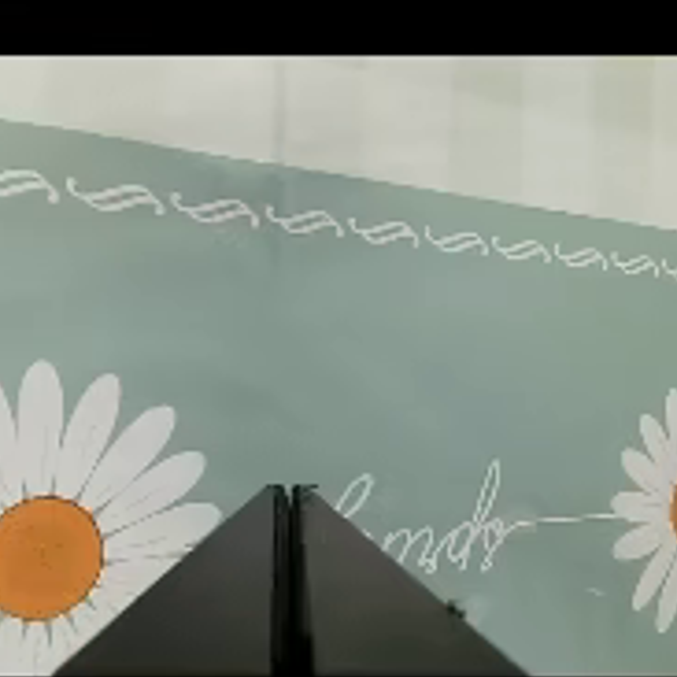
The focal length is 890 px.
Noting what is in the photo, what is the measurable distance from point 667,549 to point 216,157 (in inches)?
11.02

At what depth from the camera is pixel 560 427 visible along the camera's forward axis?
386mm

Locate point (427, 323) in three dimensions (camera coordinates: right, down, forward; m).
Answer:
(0.034, -0.006, 0.349)

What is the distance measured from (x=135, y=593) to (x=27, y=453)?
0.192 ft

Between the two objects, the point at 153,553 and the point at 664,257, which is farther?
the point at 664,257

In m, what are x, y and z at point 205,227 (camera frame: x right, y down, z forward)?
(-0.045, -0.037, 0.300)

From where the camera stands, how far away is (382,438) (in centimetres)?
33.6

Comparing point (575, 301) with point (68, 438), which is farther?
point (575, 301)

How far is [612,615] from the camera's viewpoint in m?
0.40

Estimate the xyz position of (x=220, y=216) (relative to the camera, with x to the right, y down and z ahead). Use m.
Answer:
(-0.040, -0.041, 0.302)

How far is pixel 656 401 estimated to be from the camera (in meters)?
0.42

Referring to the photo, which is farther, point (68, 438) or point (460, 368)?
point (460, 368)

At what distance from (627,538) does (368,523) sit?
14.3 cm

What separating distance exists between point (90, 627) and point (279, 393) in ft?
0.33

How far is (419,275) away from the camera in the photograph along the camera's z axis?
0.35m

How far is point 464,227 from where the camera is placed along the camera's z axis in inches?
14.17

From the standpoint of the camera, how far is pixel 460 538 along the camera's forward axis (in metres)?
0.35

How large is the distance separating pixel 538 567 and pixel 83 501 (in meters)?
0.20

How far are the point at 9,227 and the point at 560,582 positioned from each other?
0.877 feet

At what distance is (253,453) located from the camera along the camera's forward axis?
1.006ft

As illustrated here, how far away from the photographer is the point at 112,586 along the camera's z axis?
278 millimetres
